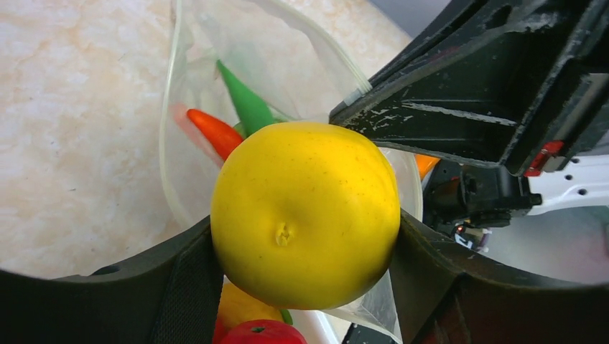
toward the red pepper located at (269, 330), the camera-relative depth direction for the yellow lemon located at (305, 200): farther
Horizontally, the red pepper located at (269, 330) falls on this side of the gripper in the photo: left
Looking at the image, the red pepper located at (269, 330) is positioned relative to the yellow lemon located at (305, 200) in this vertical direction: down.
